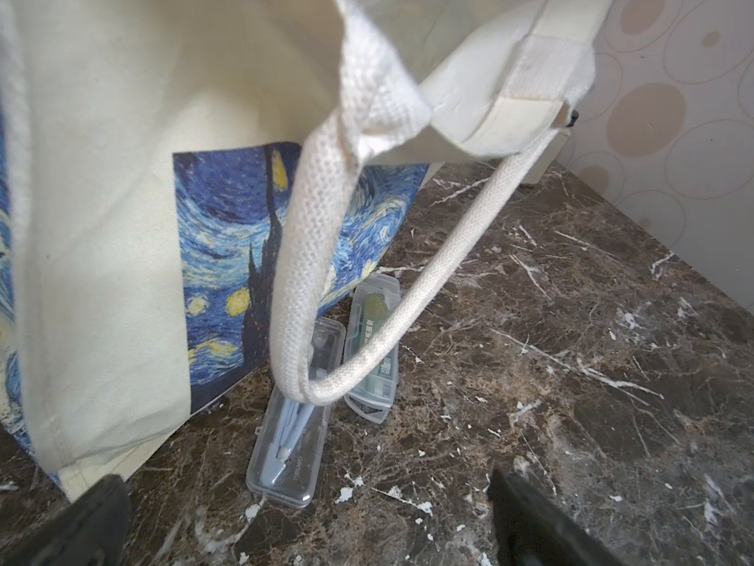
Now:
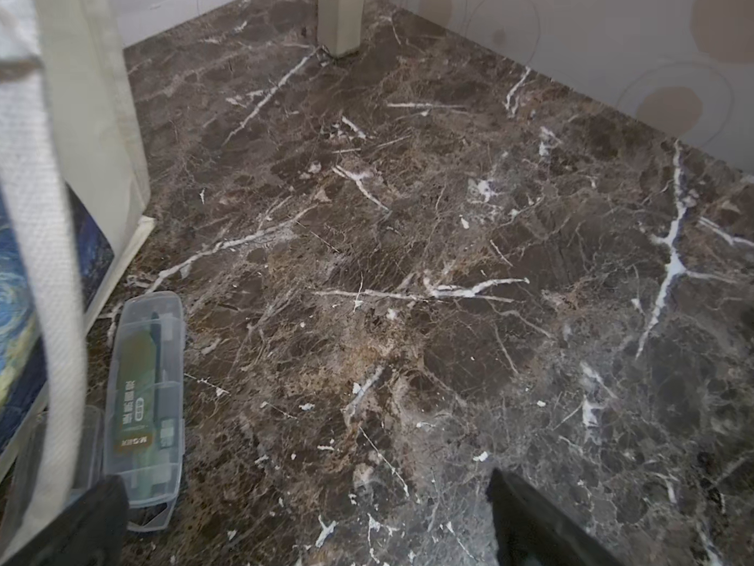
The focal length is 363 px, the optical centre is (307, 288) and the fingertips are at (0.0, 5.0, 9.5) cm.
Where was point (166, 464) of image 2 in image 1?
[384, 383]
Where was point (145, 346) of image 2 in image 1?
[380, 305]
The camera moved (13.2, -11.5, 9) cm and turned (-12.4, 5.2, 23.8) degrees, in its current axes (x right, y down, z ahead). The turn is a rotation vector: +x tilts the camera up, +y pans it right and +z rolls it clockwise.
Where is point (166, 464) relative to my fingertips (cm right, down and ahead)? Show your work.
In image 1: (384, 383)
Lens distortion: small
Corrected for the turn = (384, 383) rotated by (12.4, -5.2, -23.8) degrees = (364, 273)
Shift in x = 364 − 166 = 198 px
Pixels from centre = 364 − 307 = 57 px
Depth = (focal length × move right − pixels from centre × move ahead) / shift = (363 × 13.2 − 57 × 9) / 198 = (4791.6 − 513) / 198 = 4278.6 / 198 = 21.6 cm
Right of the camera ≈ -8.4 cm
Down from the camera ≈ 9.8 cm
Offset = (right, down, depth) − fingertips = (-8.4, 9.8, 21.6) − (0.0, 5.0, 9.5) = (-8.4, 4.8, 12.1) cm
Between the fingers? no
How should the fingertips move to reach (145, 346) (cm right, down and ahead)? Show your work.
In image 1: (380, 305)
Lens distortion: small
Corrected for the turn = (380, 305) rotated by (12.4, -5.2, -23.8) degrees = (333, 204)
Shift in x = 333 − 145 = 188 px
Pixels from centre = 333 − 307 = 26 px
Depth = (focal length × move right − pixels from centre × move ahead) / shift = (363 × 13.2 − 26 × 9) / 188 = (4791.6 − 234) / 188 = 4557.6 / 188 = 24.2 cm
Right of the camera ≈ -10.9 cm
Down from the camera ≈ 3.6 cm
Offset = (right, down, depth) − fingertips = (-10.9, 3.6, 24.2) − (0.0, 5.0, 9.5) = (-10.9, -1.4, 14.7) cm
Between the fingers? no
